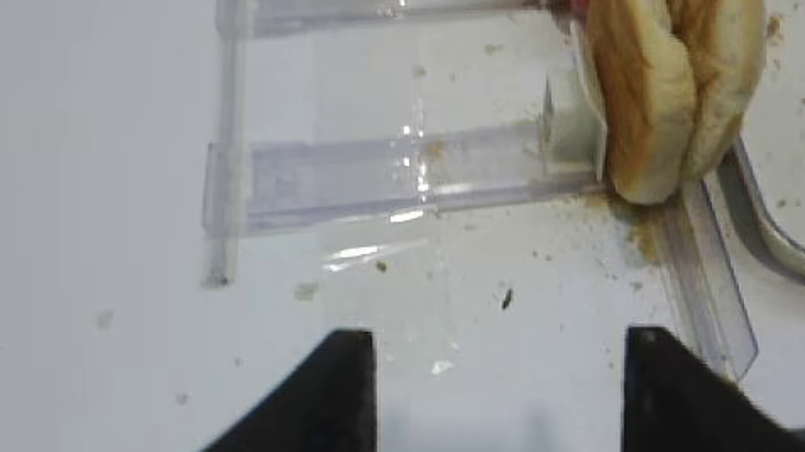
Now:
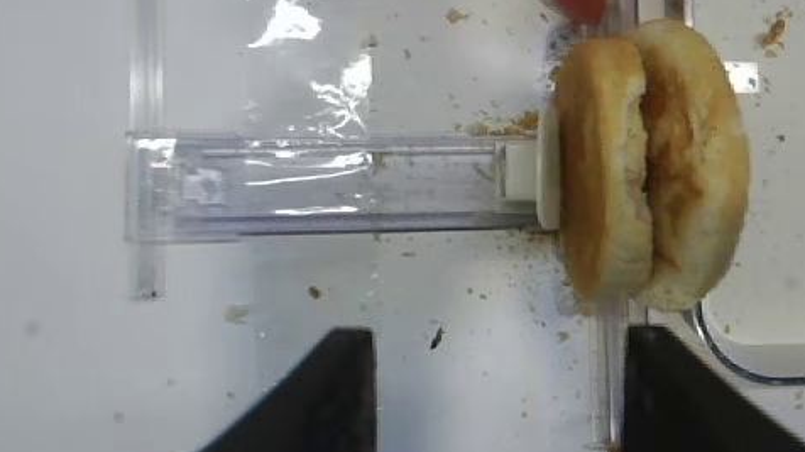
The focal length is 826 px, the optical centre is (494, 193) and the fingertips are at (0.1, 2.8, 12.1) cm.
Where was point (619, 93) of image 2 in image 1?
out of view
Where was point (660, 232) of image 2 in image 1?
[696, 59]
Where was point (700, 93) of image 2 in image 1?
out of view
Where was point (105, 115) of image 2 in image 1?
[191, 137]
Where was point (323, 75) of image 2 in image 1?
[381, 101]
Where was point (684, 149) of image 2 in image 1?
out of view
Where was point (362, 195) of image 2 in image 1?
[421, 180]
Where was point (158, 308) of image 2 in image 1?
[228, 293]
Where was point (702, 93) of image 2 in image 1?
out of view
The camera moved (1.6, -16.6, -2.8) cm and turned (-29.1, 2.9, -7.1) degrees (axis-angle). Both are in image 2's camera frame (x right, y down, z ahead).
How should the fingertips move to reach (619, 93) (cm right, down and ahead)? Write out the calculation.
In image 1: out of view, so can't triangulate
Depth ≈ 23.1 cm
Right of the camera = (x − centre x) × depth / focal length = (619 − 494) × 23.1 / 826 = 3.5 cm
Down from the camera = (y − centre y) × depth / focal length = (93 − 193) × 23.1 / 826 = -2.8 cm
From the fingertips = (right, down, depth) − fingertips = (3.5, -2.8, 23.1) − (0.1, 2.8, 12.1) = (3.4, -5.6, 11.0) cm
Between the fingers? no
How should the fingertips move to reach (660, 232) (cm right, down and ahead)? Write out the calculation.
In image 1: (696, 59)
Lens distortion: small
With the camera's turn undone = (696, 59) rotated by (29.1, -2.9, 7.1) degrees = (744, -419)
Parallax in y = -419 − 232 = -651 px
Pixels from centre = -419 − 193 = -612 px
Depth = (focal length × move down − pixels from centre × move ahead) / parallax = (826 × (-16.6) − (-612) × (-2.8)) / (-651) = (-13711.6 − 1713.6) / (-651) = -15425.2 / (-651) = 23.7 cm
Right of the camera = (x − centre x) × depth / focal length = (660 − 494) × 23.7 / 826 = 4.8 cm
Down from the camera = (y − centre y) × depth / focal length = (232 − 193) × 23.7 / 826 = 1.1 cm
From the fingertips = (right, down, depth) − fingertips = (4.8, 1.1, 23.7) − (0.1, 2.8, 12.1) = (4.7, -1.7, 11.6) cm
Between the fingers? no
